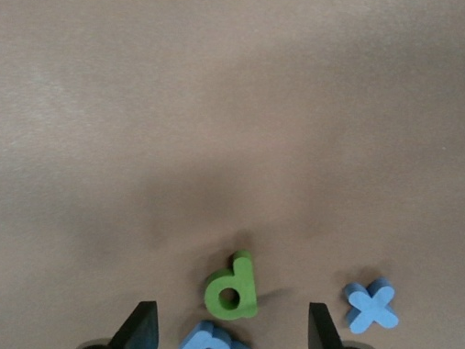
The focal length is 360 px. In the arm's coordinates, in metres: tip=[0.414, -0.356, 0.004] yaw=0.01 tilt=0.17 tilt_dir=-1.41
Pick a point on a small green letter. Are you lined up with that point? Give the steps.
Small green letter: pixel (238, 278)
Going straight down, the gripper lands at: (232, 322)
Error right in the image ≈ 0.004 m
Error up in the image ≈ 0.023 m
Image right, in the arm's axes = (cos(yaw), sin(yaw)) = (cos(0.01), sin(0.01)) = (1.000, 0.010)
Image up, in the arm's axes = (-sin(yaw), cos(yaw)) = (-0.010, 1.000)
Move = error right × image right + error up × image up = 0.004 × (1.000, 0.010) + 0.023 × (-0.010, 1.000) = (0.004, 0.023) m
Target = tip + move = (0.414, -0.356) + (0.004, 0.023) = (0.418, -0.333) m
Length of the move = √(0.004² + 0.023²) = 0.023 m
Lined up (within 0.02 m)? 0.023 ≥ 0.02, so no
